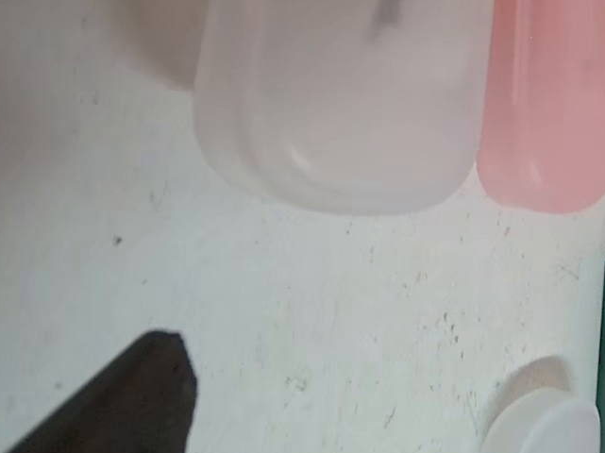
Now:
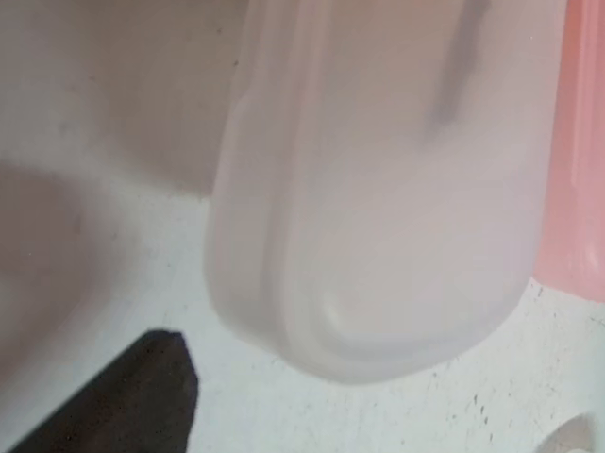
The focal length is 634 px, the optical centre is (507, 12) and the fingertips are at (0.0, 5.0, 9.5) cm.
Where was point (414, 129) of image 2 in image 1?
[359, 24]
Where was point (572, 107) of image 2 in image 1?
[510, 35]
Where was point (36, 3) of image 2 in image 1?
out of view
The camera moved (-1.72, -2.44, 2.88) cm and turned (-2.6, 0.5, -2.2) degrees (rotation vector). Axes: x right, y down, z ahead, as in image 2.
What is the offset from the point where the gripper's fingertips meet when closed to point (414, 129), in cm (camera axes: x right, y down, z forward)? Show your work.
Match in image 1: (359, 24)
Lens distortion: small
Without the rotation = (359, 24) rotated by (2.6, -0.5, 2.2) degrees = (353, -11)
Parallax in y = -11 - 129 = -140 px
Pixels from centre = -11 - 12 = -23 px
Depth = (focal length × move down - pixels from centre × move ahead) / parallax = (634 × (-2.44) - (-23) × 2.88) / (-140) = (-1546.96 - (-66.24)) / (-140) = -1480.72 / (-140) = 10.6 cm
Right of the camera ≈ -1.6 cm
Down from the camera ≈ 1.8 cm
Offset = (right, down, depth) - fingertips = (-1.6, 1.8, 10.6) - (0.0, 5.0, 9.5) = (-1.6, -3.2, 1.1) cm
Between the fingers? no
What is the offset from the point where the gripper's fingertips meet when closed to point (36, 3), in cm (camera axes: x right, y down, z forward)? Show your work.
Match in image 1: out of view, so can't triangulate
Estimated depth ≈ 9.6 cm
Right of the camera = (x - centre x) × depth / focal length = (36 - 507) × 9.6 / 634 = -7.1 cm
Down from the camera = (y - centre y) × depth / focal length = (3 - 12) × 9.6 / 634 = -0.1 cm
Offset = (right, down, depth) - fingertips = (-7.1, -0.1, 9.6) - (0.0, 5.0, 9.5) = (-7.1, -5.1, 0.1) cm
Between the fingers? no
